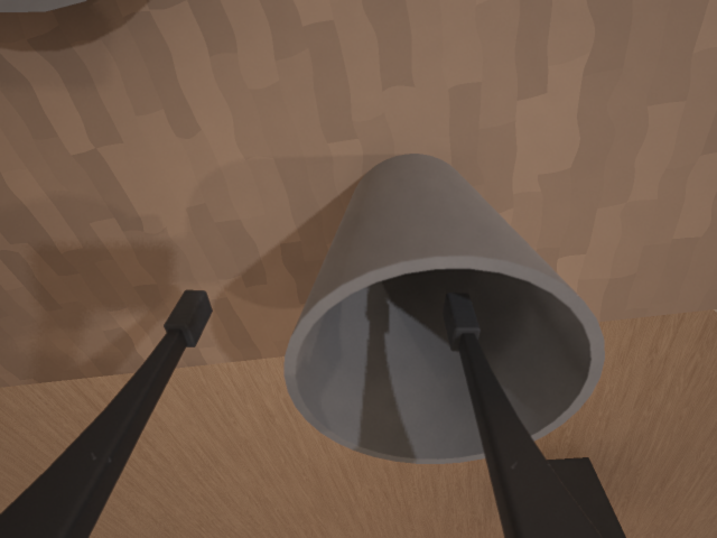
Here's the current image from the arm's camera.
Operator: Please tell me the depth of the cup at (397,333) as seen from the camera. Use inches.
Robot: Close to 6.1 in.
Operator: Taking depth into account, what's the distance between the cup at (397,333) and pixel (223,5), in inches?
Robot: 5.4 in
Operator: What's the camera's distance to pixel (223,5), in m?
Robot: I'd estimate 0.133 m.
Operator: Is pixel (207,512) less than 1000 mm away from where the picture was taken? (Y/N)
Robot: N
